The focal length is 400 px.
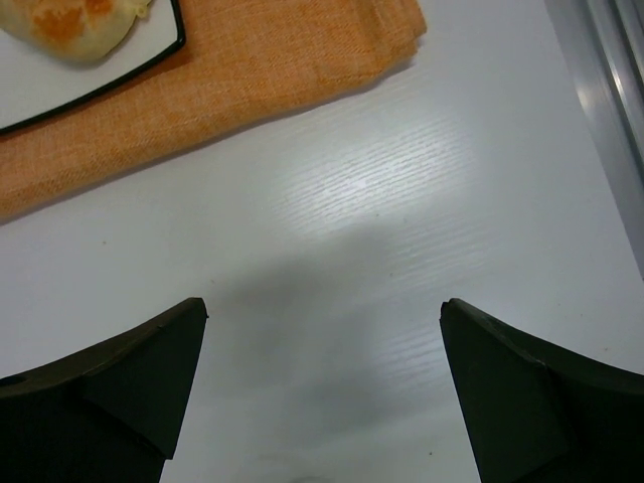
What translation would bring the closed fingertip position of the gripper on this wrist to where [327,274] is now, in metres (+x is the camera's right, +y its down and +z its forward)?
(0.002, -0.004, 0.105)

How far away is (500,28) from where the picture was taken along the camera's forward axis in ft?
0.787

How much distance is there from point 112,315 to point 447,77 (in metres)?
0.266

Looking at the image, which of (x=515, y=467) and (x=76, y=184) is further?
(x=76, y=184)

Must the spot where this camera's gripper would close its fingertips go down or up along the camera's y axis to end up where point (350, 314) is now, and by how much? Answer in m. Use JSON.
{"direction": "down", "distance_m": 0.022}

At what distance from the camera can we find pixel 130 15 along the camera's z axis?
0.713 feet

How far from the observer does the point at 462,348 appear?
0.409ft

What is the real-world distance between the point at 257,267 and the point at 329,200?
0.063 m

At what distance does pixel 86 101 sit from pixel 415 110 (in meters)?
0.198

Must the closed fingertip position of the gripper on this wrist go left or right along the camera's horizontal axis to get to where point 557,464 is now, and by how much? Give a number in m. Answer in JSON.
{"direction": "right", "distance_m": 0.046}

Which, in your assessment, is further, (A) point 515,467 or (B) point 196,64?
(B) point 196,64

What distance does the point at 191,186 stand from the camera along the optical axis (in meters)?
0.256

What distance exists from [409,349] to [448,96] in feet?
0.528

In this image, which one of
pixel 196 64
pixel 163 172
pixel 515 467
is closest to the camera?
pixel 515 467

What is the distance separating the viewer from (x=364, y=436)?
0.847 ft

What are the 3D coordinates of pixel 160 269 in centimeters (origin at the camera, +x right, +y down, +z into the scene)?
(-11.1, 1.5, 26.0)

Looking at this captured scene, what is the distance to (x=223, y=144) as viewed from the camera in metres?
0.253

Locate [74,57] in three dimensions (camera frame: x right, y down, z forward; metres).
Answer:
(-0.143, -0.106, 0.220)

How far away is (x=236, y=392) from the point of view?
26.1 cm

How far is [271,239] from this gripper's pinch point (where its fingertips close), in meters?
0.114

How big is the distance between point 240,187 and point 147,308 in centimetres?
10.2

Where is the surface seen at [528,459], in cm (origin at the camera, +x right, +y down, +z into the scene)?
(4.3, 4.6, 8.5)

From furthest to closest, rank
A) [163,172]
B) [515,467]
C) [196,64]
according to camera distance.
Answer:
1. [163,172]
2. [196,64]
3. [515,467]

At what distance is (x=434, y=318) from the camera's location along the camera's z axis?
9.90 inches

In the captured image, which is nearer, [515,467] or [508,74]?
[515,467]

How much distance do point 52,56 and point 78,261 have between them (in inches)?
5.00

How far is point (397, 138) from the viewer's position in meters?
0.247
